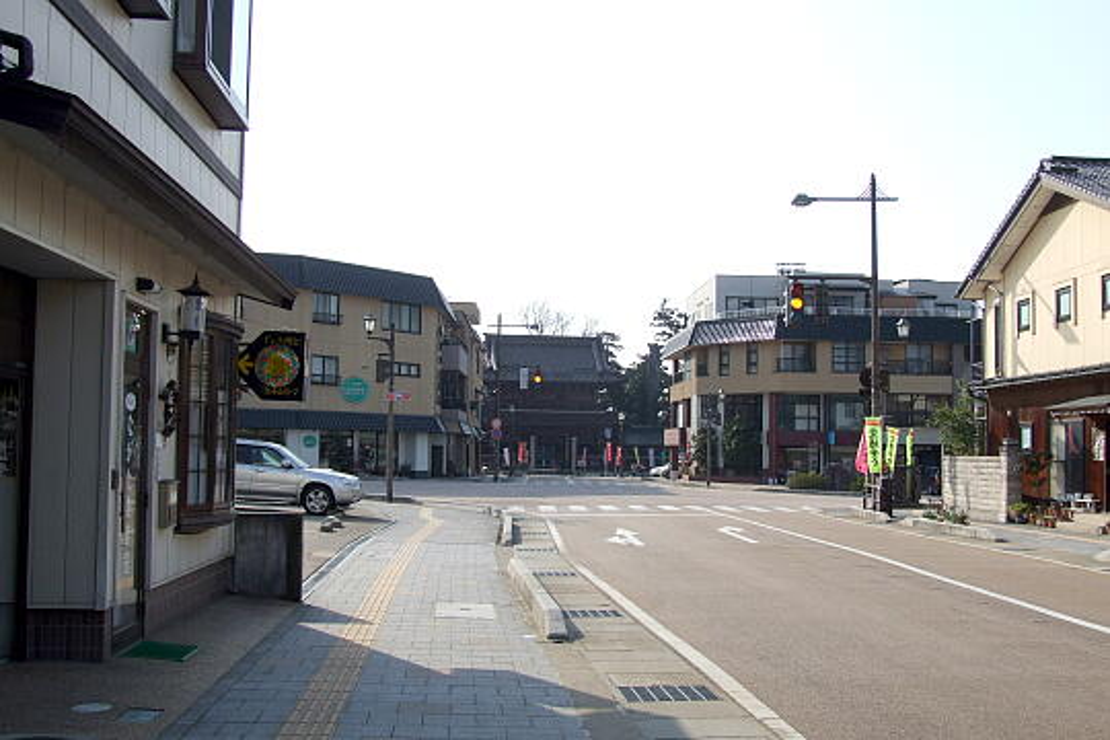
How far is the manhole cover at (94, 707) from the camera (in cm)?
735.0
